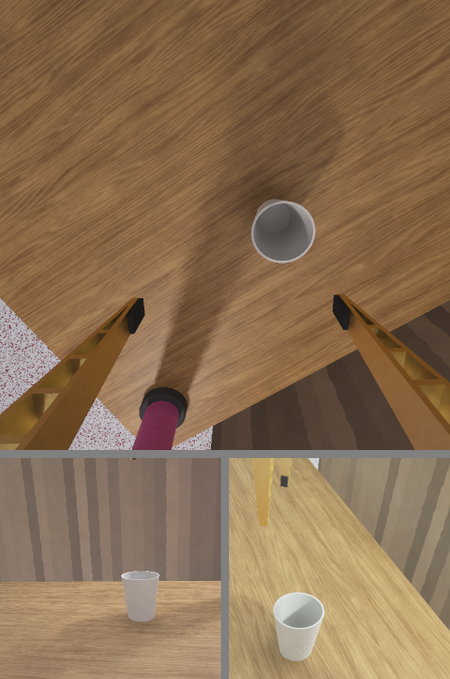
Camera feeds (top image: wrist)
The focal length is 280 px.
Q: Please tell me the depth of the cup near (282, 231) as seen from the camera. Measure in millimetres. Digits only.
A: 450
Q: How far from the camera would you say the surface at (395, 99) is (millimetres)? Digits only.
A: 399
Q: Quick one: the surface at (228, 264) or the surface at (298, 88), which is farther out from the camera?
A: surface at (228, 264)
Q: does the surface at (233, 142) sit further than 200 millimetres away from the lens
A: yep
